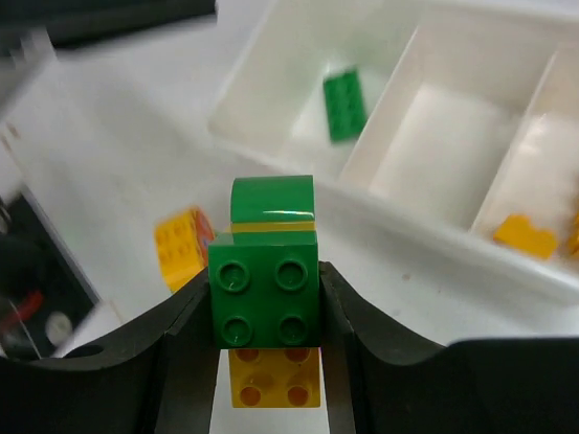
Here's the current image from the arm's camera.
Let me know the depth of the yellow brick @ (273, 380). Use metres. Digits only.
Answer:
0.135
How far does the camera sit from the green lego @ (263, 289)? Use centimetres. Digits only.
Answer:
12.1
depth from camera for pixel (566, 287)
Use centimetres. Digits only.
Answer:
18.9
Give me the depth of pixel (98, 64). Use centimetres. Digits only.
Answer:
49.9
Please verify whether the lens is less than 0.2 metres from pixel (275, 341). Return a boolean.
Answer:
true
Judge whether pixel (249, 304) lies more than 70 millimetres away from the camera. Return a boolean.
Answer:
true
